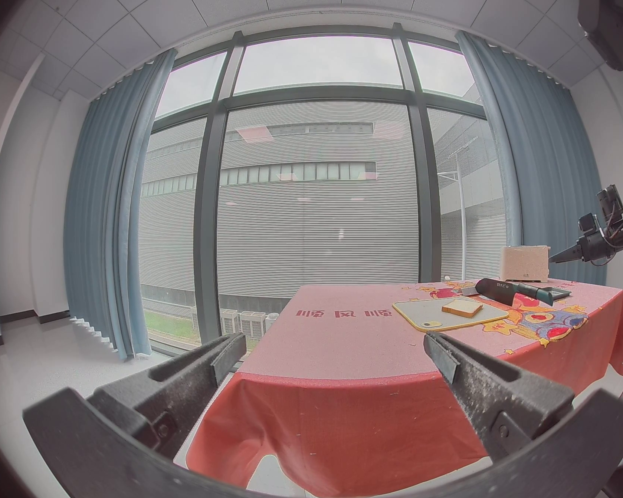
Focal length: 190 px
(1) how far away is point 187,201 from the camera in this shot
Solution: 125.8 centimeters
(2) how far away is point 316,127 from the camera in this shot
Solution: 119.1 centimeters
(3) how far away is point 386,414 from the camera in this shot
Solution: 19.3 centimeters
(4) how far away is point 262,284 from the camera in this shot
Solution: 126.0 centimeters
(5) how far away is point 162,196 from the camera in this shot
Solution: 128.8 centimeters
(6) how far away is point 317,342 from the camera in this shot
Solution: 32.4 centimeters
